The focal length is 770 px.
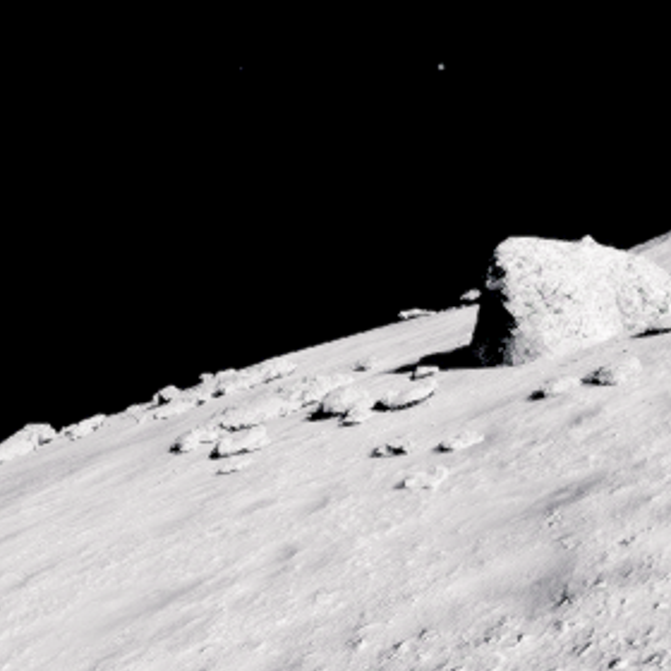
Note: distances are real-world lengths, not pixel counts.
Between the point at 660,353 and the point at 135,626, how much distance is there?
26.4 feet

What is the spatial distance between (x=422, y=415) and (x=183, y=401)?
1033 centimetres

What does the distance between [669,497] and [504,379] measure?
256 inches

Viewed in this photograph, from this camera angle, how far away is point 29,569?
10775 millimetres

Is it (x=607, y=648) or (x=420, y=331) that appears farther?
(x=420, y=331)

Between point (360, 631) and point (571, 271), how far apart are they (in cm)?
935

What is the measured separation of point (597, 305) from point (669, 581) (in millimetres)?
9045

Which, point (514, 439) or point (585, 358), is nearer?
point (514, 439)

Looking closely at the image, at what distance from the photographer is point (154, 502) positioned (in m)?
12.2

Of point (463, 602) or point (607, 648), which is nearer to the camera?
point (607, 648)

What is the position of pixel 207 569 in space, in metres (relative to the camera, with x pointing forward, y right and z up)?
(8.69, -1.47, -2.52)

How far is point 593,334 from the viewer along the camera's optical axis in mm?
13788

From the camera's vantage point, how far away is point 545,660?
16.6 ft

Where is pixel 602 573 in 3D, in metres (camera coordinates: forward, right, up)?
(5.86, 1.79, -1.60)

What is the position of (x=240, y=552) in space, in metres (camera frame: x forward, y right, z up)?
(8.88, -1.13, -2.37)

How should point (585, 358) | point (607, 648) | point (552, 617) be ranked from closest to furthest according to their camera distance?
point (607, 648), point (552, 617), point (585, 358)

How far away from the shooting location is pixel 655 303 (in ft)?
46.1

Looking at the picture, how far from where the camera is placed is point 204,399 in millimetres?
21156

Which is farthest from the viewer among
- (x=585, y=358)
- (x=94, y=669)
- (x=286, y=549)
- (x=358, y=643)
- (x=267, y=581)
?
(x=585, y=358)

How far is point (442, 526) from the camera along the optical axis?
7.78 meters

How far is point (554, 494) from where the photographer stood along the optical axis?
7.67 meters

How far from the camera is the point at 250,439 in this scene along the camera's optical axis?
44.7ft

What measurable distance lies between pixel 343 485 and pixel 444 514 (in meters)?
2.29
